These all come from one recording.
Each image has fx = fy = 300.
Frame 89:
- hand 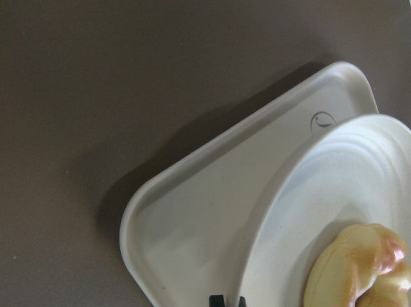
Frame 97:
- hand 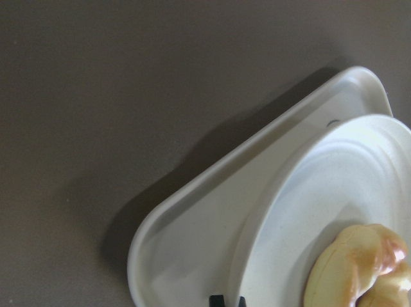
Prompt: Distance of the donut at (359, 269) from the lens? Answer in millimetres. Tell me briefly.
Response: 181 mm.

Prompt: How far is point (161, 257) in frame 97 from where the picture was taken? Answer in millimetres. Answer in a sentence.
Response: I'd say 155 mm.

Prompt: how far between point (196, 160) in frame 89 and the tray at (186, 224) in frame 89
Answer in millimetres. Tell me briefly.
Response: approx 40 mm

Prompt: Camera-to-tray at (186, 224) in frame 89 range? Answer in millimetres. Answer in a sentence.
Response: It's 183 mm away.

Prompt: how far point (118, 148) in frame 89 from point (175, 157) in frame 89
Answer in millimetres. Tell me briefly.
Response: Estimated: 34 mm.

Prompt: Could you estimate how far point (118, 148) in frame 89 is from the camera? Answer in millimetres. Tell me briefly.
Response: Looks like 165 mm.

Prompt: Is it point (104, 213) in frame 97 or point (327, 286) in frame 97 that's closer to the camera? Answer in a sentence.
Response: Point (104, 213) in frame 97 is closest.

